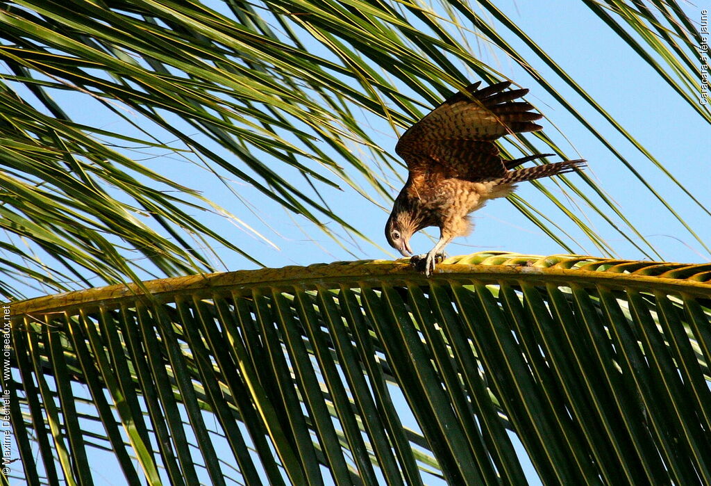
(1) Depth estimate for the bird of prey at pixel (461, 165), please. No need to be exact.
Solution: I'd say 210 centimetres.
